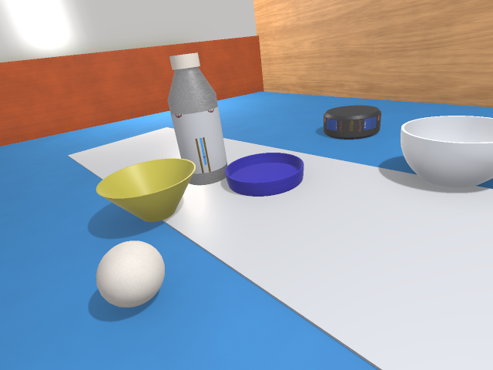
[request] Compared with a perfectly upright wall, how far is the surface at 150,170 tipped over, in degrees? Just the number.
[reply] 35
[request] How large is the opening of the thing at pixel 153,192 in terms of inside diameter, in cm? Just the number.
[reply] 8.7
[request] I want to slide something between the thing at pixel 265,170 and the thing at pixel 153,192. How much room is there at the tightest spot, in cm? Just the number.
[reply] 4.2
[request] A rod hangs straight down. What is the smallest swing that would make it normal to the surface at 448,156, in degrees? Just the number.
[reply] 83
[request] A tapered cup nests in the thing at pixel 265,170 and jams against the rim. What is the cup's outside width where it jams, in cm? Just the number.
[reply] 8.6
